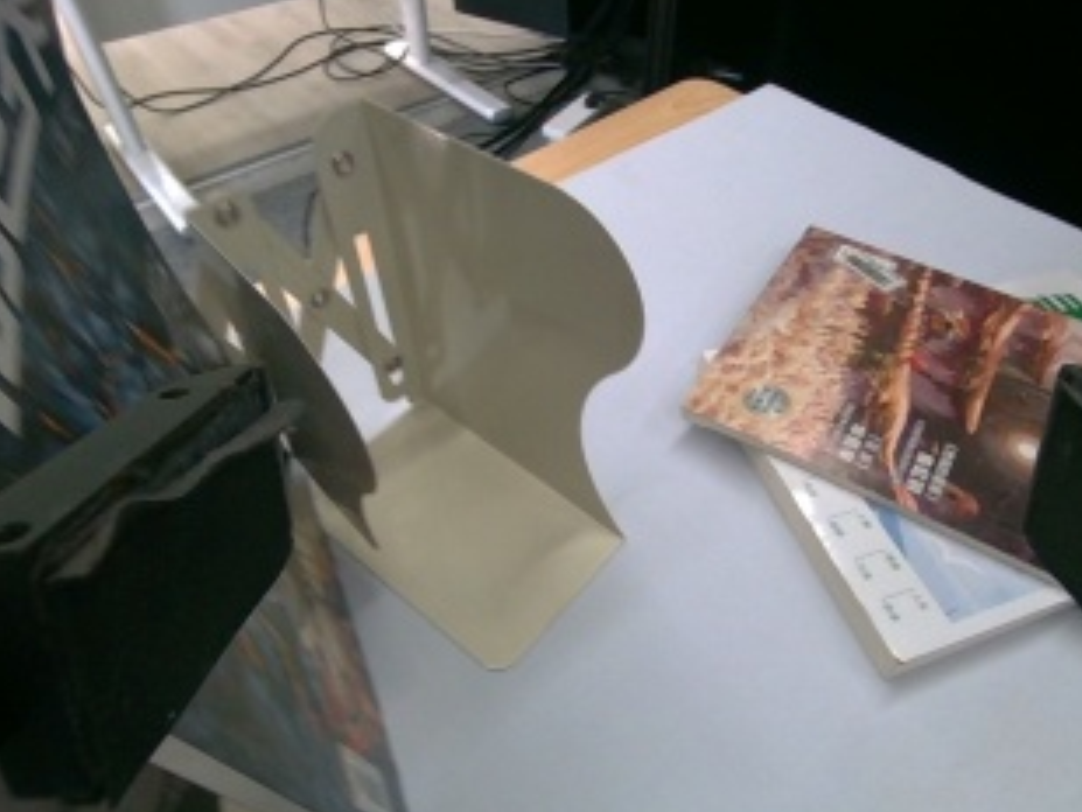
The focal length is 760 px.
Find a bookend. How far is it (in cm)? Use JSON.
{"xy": [463, 386], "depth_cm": 36.6}
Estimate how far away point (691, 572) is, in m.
0.345
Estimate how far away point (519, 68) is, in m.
2.080
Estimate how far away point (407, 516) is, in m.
0.358
